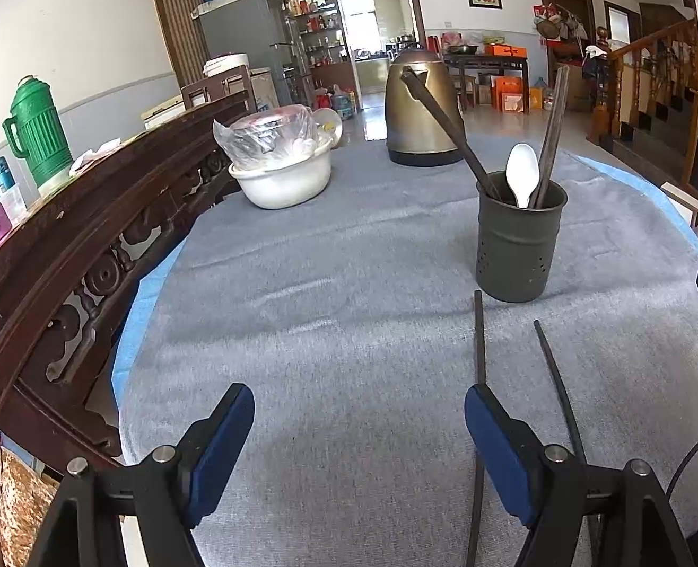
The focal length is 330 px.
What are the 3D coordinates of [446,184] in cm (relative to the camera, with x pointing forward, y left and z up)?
(48.6, -15.4, 15.9)

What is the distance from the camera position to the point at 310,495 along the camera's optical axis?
0.599 feet

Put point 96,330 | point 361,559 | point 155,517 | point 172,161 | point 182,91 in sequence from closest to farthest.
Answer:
point 155,517
point 361,559
point 96,330
point 172,161
point 182,91

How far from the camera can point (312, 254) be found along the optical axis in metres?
0.40

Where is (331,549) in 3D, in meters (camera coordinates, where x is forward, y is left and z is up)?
(0.152, 0.012, -0.164)

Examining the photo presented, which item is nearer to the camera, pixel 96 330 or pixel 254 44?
pixel 96 330

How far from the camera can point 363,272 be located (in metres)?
0.35

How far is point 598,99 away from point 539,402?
3.38m

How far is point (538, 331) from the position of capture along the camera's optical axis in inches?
9.58

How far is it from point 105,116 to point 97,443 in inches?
69.83

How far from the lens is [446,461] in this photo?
0.604 feet

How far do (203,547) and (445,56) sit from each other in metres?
4.53

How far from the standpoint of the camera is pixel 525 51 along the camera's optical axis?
2682 millimetres

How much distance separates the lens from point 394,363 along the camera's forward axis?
9.97 inches

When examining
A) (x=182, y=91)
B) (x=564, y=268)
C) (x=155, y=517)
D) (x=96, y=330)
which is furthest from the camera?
(x=182, y=91)

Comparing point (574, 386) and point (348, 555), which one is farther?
point (574, 386)

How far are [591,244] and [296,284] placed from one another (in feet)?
1.18

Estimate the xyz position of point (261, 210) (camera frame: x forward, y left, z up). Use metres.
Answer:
(0.535, 0.150, 0.126)

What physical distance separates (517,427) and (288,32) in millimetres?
3782

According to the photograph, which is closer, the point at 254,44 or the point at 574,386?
the point at 574,386

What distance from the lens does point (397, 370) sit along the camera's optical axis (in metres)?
0.25

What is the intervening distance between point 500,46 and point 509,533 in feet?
14.03

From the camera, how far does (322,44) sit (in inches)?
139.50
